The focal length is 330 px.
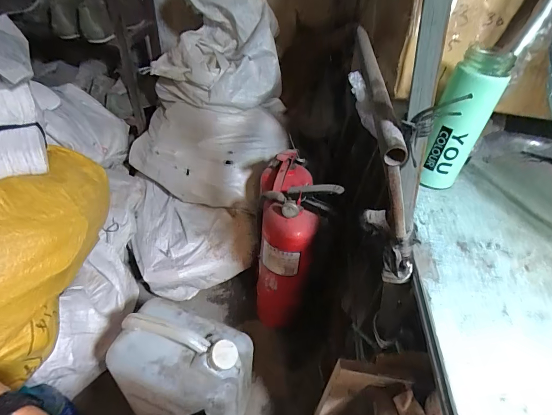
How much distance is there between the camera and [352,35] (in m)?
0.788

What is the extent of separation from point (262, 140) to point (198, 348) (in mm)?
576

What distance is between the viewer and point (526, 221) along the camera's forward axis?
455 mm

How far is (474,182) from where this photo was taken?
521 millimetres

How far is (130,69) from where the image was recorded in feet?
3.209

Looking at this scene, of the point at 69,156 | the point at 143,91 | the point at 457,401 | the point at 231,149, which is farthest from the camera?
the point at 143,91

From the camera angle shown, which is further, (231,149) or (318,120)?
(318,120)

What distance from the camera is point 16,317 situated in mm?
481

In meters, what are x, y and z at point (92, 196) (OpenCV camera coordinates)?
(-0.349, -0.021, 0.637)

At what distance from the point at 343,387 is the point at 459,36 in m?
0.532

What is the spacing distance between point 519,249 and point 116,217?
2.910ft

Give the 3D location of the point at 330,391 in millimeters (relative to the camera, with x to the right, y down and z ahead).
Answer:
(81, 274, 498)

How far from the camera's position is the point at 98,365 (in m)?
0.730

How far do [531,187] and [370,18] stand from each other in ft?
1.305

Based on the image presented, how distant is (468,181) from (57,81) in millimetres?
1248

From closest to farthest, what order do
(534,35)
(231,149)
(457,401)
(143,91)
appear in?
(457,401) → (534,35) → (231,149) → (143,91)

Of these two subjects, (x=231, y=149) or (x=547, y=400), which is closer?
(x=547, y=400)

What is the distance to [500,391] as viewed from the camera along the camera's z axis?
278 millimetres

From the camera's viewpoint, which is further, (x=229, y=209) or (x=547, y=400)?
(x=229, y=209)

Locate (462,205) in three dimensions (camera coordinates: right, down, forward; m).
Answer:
(0.263, -0.002, 0.470)

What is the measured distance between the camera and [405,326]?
417 mm

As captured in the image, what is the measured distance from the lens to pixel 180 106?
94.1 centimetres

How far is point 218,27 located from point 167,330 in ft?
2.562
